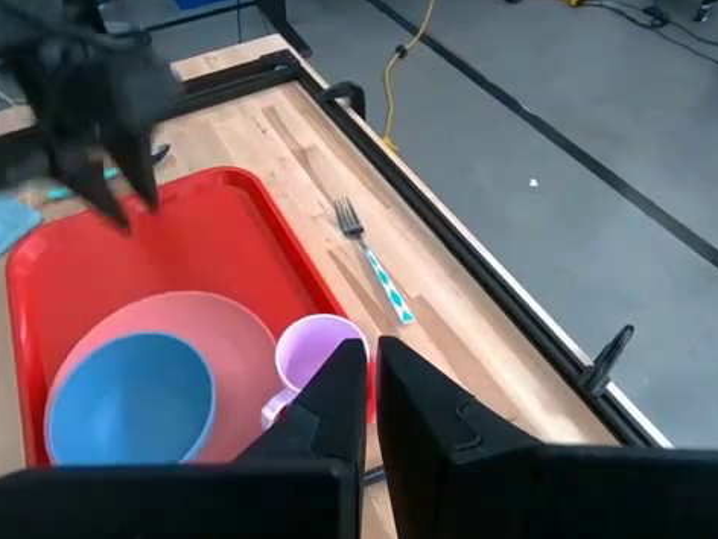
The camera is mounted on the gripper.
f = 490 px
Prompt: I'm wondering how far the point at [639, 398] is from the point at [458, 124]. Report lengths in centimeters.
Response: roughly 138.3 centimeters

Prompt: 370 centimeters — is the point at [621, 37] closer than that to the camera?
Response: Yes.

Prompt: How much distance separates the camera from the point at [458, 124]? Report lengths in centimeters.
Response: The camera is 231.3 centimeters from the point at [458, 124].

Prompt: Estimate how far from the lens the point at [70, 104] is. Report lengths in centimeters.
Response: It's 33.1 centimeters away.

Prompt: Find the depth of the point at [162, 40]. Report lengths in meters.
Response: Approximately 2.829 meters.

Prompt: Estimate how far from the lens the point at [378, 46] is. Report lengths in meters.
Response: It's about 2.757 meters away.

